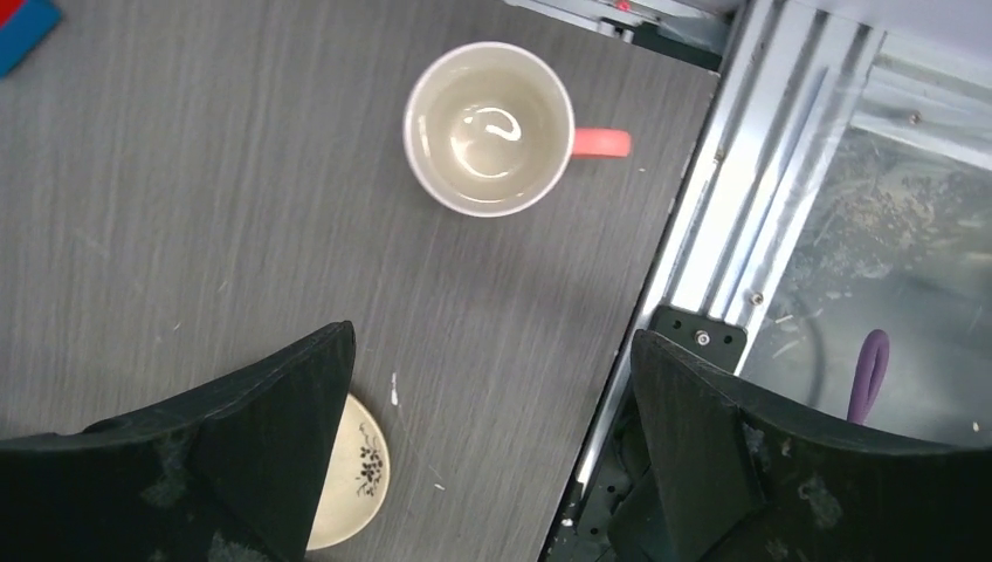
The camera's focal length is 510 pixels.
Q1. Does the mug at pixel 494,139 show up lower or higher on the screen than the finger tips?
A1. The mug at pixel 494,139 is higher in the camera image.

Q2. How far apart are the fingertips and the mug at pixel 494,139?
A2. 8.7 inches, roughly.

